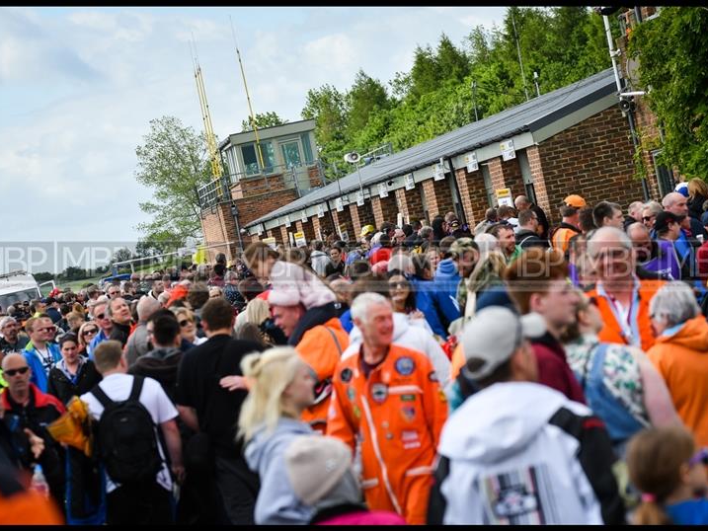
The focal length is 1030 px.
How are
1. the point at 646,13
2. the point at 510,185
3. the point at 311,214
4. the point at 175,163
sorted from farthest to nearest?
the point at 175,163, the point at 311,214, the point at 510,185, the point at 646,13

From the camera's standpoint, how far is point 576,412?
3.99 metres

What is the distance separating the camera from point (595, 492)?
3.95m

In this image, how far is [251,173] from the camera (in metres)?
53.3

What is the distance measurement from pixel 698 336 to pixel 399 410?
1650 millimetres

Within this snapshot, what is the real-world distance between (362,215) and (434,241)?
1902 cm

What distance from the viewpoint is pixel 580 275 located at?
271 inches

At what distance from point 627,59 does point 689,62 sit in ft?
14.3

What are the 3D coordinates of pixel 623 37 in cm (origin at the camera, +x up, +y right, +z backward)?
(424, 502, -1923)

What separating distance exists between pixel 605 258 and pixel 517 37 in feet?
189

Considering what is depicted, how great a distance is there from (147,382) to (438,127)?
165 ft

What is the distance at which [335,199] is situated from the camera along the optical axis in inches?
1383

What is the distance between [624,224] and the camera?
36.1ft

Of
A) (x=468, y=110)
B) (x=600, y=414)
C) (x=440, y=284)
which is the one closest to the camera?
(x=600, y=414)

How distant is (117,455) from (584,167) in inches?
587

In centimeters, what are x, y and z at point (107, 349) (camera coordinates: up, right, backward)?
(-62, -180, -755)

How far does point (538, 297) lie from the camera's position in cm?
504

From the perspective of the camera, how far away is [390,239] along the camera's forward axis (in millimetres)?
17076

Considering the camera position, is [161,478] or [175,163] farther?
[175,163]

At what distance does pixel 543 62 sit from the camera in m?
56.3

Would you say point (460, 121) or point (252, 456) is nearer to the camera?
point (252, 456)

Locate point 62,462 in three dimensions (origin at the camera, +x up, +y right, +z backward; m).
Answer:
(-1.43, -2.11, -7.49)

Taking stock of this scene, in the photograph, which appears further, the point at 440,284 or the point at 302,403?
the point at 440,284
